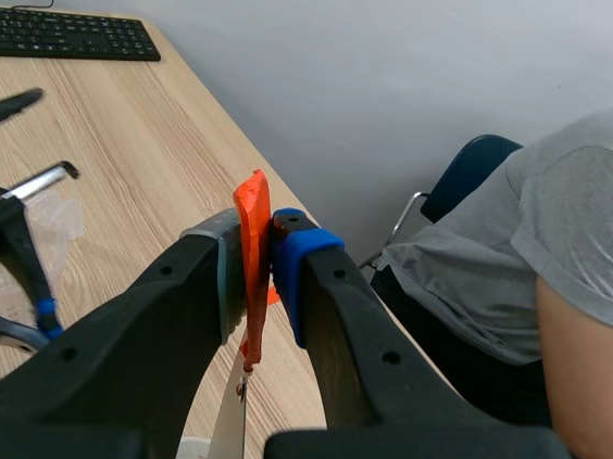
Is the gap between the camera and the spot at pixel <186, 48> smaller than 50 in? yep
Now determine: the spot at pixel <411, 219> or the spot at pixel <359, 22>, which is farther from the camera? the spot at pixel <411, 219>
Guess how far the spot at pixel <173, 129> is from the lens. ~24.6 in
Can you tell if the spot at pixel <363, 162> is more than 80 in away from the camera? nope
How much distance lies between the spot at pixel <411, 219> and the spot at pixel <359, 22>, point to point? ~17.6 in
Compute the depth of the spot at pixel <149, 118> in camera coordinates. ~24.4 in
